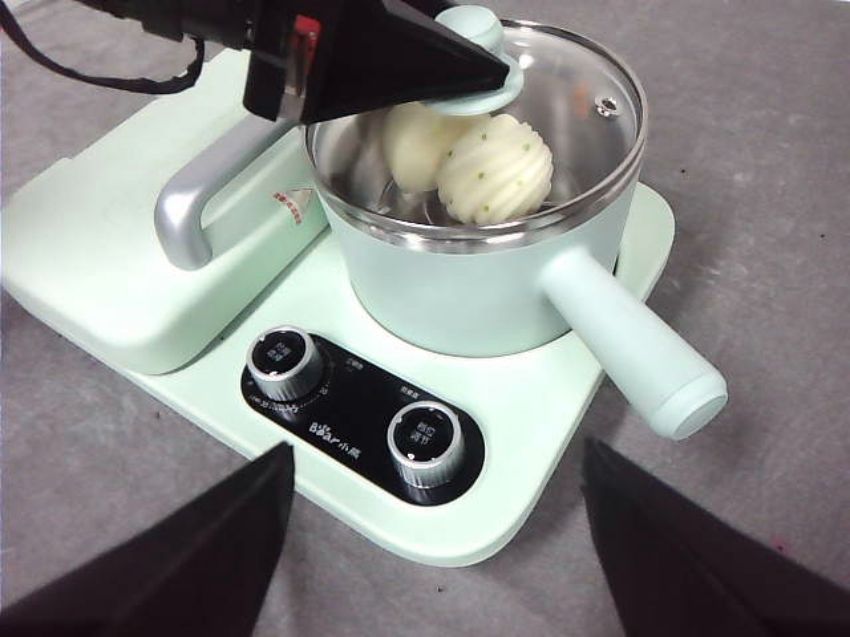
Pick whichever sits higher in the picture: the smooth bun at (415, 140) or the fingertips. The smooth bun at (415, 140).
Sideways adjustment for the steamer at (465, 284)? Right: 0.5 inches.
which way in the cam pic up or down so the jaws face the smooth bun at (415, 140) Up.
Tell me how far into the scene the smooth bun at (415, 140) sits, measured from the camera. 12.1 inches.
